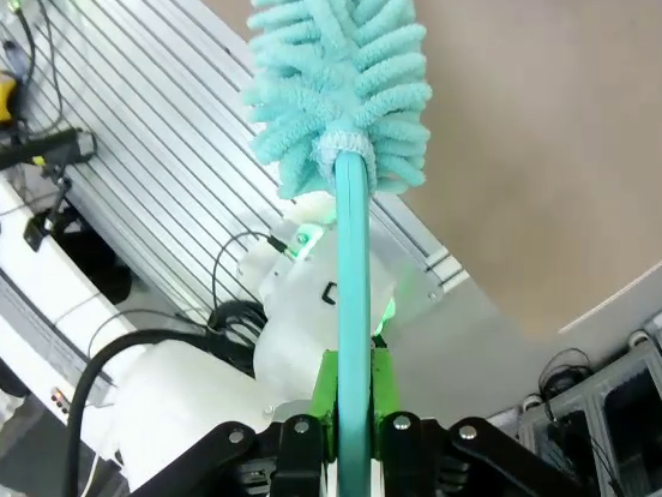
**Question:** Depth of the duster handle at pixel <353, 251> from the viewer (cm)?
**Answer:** about 12.4 cm

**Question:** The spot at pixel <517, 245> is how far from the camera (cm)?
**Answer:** about 40.7 cm

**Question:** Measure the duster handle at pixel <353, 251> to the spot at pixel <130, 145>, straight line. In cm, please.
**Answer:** about 63.1 cm

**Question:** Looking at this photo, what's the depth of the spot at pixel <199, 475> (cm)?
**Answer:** about 8.8 cm

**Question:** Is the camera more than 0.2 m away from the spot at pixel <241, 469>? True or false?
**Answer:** false

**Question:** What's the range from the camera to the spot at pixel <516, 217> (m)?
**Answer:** about 0.395 m

